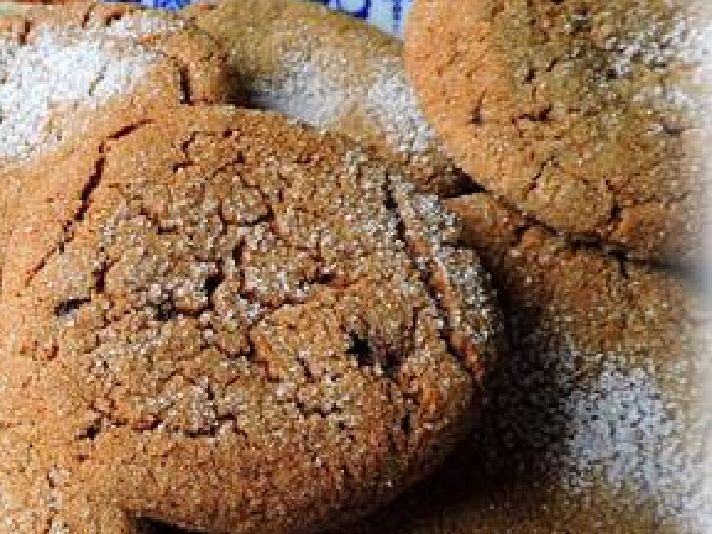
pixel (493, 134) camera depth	35 centimetres
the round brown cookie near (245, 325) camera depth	33 centimetres
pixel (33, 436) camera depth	34 centimetres
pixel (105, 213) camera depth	34 centimetres
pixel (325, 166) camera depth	35 centimetres
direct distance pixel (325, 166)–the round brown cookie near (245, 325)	3 centimetres
